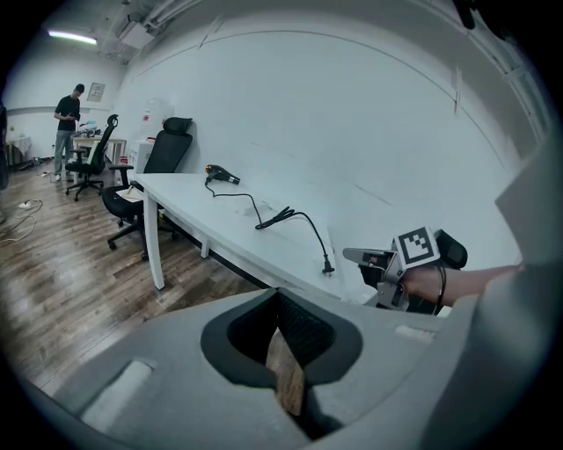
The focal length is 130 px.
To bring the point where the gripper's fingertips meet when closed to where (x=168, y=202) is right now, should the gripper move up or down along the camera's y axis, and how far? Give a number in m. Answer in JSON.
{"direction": "up", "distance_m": 0.123}

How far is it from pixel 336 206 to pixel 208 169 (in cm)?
89.2

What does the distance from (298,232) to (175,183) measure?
605mm

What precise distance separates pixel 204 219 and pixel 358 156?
853mm

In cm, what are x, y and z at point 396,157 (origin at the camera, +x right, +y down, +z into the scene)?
(70.2, -40.1, 61.0)

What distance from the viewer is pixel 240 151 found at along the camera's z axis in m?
0.871

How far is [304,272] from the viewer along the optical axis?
1.063 feet

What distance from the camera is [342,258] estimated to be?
874 mm

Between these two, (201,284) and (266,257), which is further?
(201,284)

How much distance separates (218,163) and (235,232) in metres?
0.849

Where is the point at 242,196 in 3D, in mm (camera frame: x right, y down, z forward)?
(-208, -145, 690)

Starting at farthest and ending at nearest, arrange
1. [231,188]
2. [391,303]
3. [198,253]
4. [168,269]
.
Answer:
[198,253] > [168,269] > [231,188] > [391,303]

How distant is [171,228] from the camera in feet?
4.175

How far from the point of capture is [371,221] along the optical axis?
0.755 meters

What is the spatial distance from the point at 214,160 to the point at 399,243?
3.930 ft

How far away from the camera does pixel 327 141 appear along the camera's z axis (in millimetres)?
705

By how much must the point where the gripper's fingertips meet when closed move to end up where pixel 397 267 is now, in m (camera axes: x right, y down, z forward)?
(0.193, 0.023, 0.071)

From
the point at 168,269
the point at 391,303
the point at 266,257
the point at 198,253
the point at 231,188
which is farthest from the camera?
the point at 198,253

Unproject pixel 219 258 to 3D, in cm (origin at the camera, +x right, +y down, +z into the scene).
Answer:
(-60.2, 34.8, 121.0)

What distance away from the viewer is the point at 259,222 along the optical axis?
489mm

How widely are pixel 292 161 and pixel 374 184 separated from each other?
20.81 inches

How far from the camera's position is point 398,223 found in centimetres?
70.5

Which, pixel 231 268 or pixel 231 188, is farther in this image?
pixel 231 268

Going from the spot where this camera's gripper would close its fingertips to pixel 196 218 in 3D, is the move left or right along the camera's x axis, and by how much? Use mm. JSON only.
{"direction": "left", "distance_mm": 246}

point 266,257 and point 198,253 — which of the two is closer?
point 266,257

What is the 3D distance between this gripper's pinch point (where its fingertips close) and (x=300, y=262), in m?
0.257

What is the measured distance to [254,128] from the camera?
2.623ft
